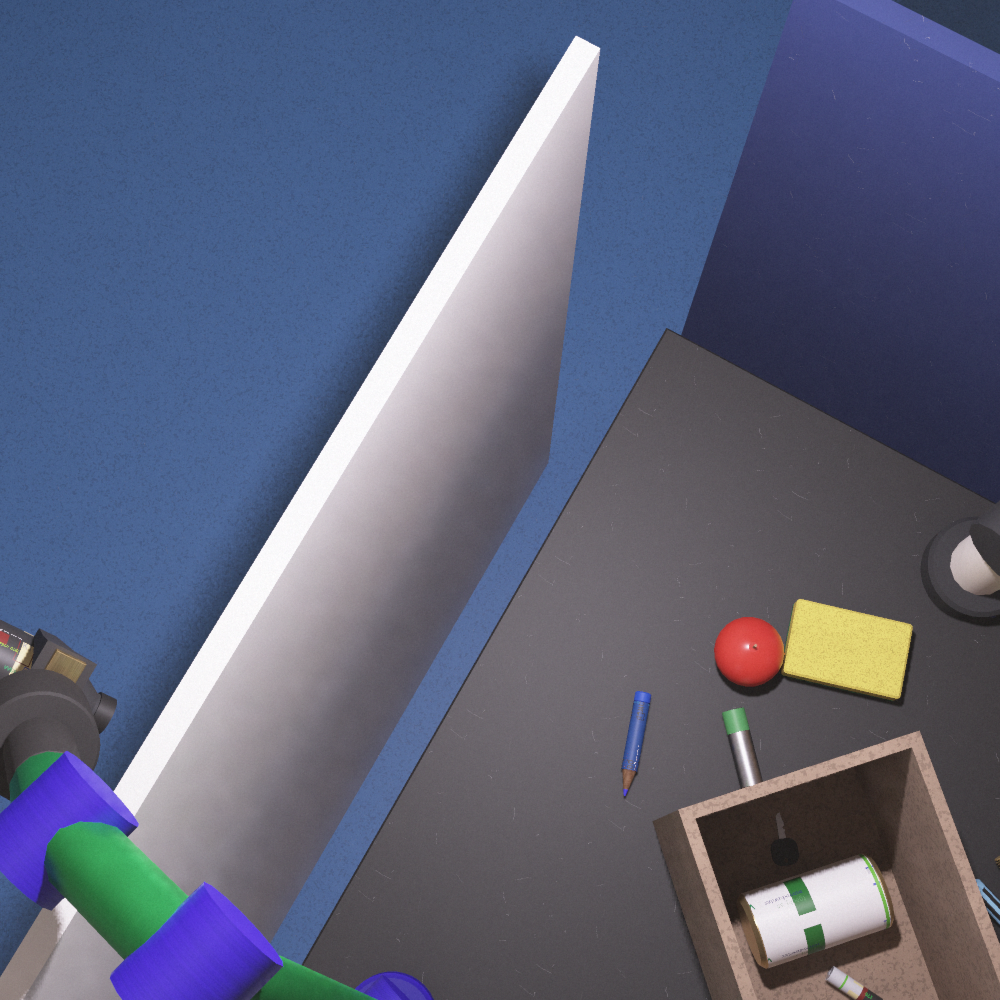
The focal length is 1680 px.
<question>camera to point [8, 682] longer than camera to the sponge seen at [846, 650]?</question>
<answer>no</answer>
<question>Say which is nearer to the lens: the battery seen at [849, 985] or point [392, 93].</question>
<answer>the battery seen at [849, 985]</answer>
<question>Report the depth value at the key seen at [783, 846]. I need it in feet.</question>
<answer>about 4.9 ft</answer>
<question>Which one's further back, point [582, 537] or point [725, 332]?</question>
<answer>point [725, 332]</answer>
